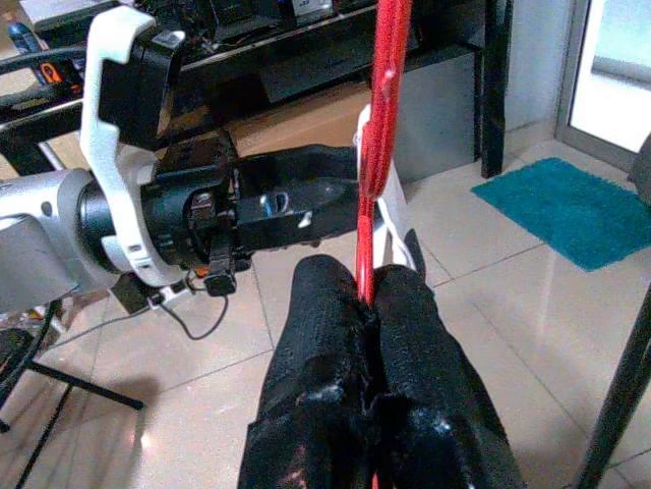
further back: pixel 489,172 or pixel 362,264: pixel 489,172
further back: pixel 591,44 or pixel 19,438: pixel 591,44
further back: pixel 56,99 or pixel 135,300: pixel 135,300
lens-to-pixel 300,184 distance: 176 mm
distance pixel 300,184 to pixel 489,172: 1319 mm
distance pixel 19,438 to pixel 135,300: 423 mm
